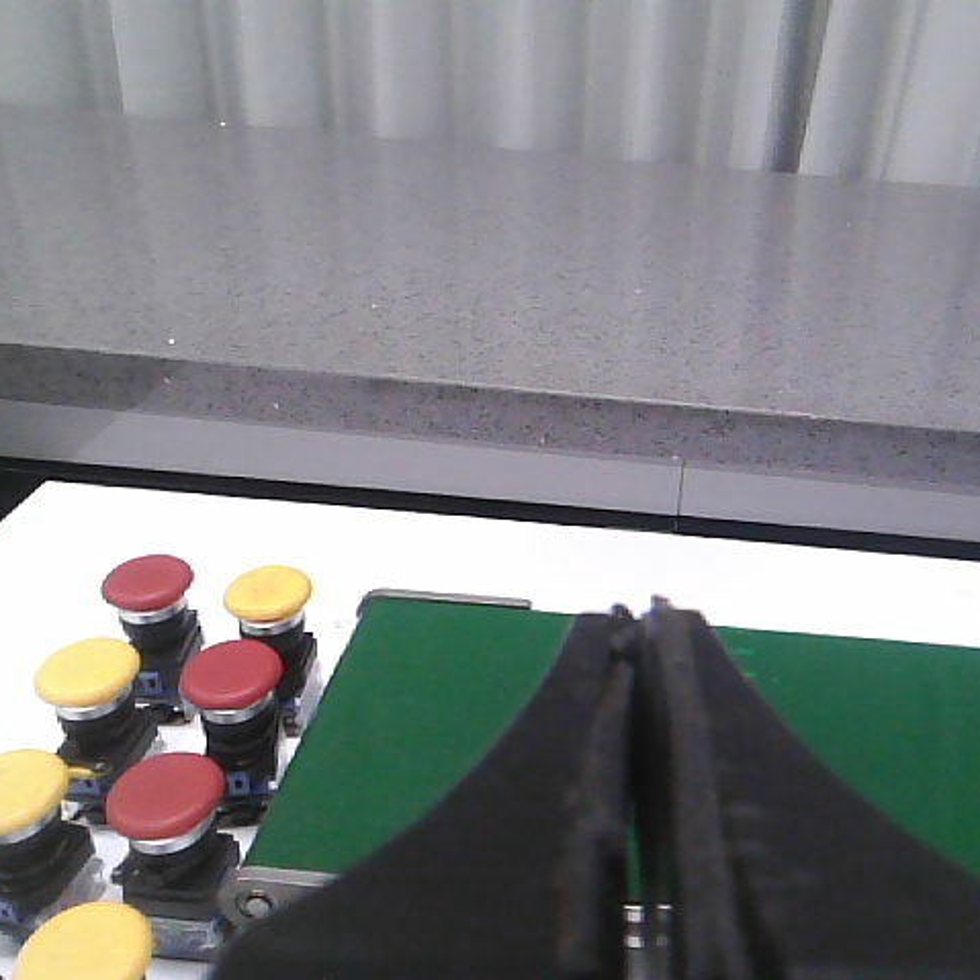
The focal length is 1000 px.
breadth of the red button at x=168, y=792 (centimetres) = 3.7
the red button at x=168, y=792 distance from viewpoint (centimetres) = 35.5
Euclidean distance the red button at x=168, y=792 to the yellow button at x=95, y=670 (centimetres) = 8.0
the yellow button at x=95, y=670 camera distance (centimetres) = 40.6
